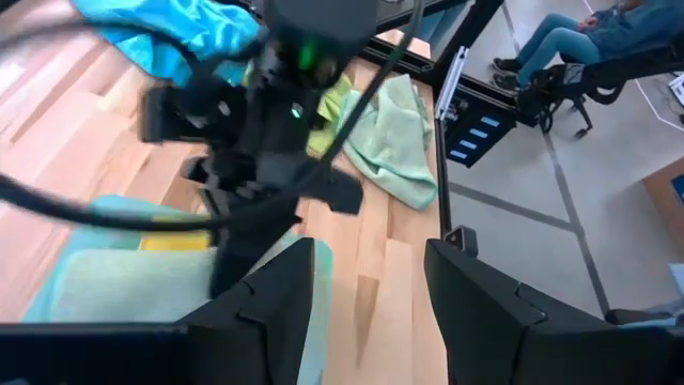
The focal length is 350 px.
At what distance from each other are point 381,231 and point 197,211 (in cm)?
25.9

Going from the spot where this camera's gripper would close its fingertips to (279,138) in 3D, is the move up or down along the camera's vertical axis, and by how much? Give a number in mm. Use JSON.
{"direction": "up", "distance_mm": 56}

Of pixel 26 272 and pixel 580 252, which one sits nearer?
pixel 26 272

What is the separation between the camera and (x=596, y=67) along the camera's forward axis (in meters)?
0.72

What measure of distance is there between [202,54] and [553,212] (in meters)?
2.16

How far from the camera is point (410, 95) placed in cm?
67.3

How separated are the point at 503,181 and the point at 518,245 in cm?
43.4

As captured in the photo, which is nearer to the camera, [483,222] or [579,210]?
[483,222]

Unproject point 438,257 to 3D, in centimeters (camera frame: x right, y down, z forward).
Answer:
(2.6, 1.7, 9.4)

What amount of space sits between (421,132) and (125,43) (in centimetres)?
49.4

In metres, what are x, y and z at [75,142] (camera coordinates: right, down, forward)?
(-0.340, -0.067, 0.433)

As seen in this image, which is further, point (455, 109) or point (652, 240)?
point (652, 240)

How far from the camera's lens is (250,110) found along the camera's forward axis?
0.709 feet

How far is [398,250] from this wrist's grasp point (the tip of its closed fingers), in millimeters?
417

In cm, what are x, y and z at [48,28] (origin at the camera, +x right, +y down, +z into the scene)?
(-44.2, -24.9, 51.2)

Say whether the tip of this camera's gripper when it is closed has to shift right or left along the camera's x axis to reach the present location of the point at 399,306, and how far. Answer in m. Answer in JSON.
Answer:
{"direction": "right", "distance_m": 0.064}

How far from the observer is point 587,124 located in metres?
2.86

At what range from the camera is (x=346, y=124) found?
25.8cm

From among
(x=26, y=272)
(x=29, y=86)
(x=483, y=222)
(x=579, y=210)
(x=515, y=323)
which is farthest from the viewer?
(x=579, y=210)

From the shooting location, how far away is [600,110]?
3.12 m

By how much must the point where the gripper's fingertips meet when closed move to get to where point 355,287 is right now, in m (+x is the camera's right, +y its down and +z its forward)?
(0.004, 0.103, 0.352)

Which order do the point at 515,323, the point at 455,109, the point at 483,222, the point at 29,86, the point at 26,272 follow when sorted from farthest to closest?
1. the point at 483,222
2. the point at 455,109
3. the point at 29,86
4. the point at 26,272
5. the point at 515,323

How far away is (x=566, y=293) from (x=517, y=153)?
948 mm

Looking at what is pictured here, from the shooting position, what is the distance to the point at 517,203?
201.4 centimetres

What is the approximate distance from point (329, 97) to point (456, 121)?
0.37 m

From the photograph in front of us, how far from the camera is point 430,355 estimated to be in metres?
0.45

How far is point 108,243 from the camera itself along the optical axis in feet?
1.26
